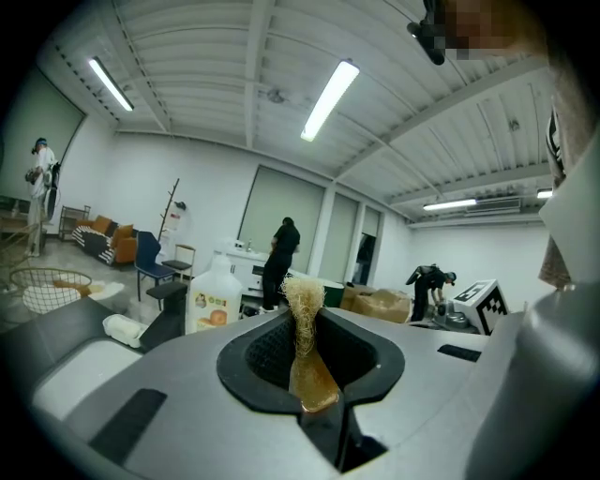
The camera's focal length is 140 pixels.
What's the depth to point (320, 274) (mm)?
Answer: Approximately 3176 mm.
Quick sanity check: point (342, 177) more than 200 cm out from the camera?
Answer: Yep.
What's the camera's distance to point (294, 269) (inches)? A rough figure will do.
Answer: 119 in.
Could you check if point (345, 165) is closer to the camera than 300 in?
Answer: Yep.
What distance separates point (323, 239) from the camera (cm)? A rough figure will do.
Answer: Roughly 313 cm.
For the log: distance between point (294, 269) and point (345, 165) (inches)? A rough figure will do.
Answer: Somewhere around 96 in.
